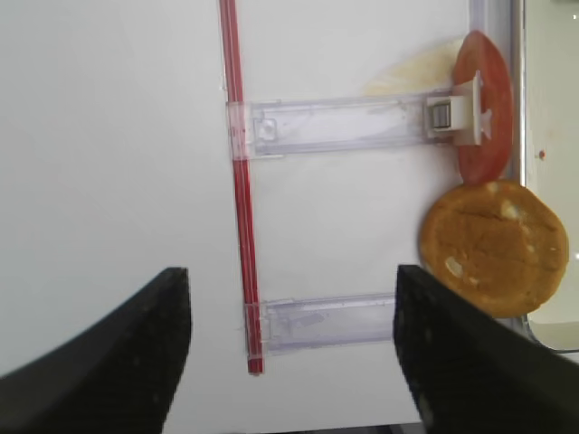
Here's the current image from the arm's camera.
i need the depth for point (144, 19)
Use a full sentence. From the viewpoint of this photo, point (144, 19) is 29.1 centimetres away.
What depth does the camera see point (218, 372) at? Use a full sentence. Relative to the camera, point (218, 372) sits at a depth of 32.2 centimetres.
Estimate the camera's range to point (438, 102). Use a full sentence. From where the picture was taken, point (438, 102) is about 27.9 centimetres away.
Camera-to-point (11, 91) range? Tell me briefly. The depth at point (11, 91) is 29.4 centimetres.
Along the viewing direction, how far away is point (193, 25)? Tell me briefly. The z-distance from the camera to point (193, 25) is 29.2 centimetres.
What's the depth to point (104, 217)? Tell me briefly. The z-distance from the camera to point (104, 217) is 30.7 centimetres.
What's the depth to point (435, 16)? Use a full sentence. Seen from the camera, point (435, 16) lies at a depth of 29.7 centimetres.
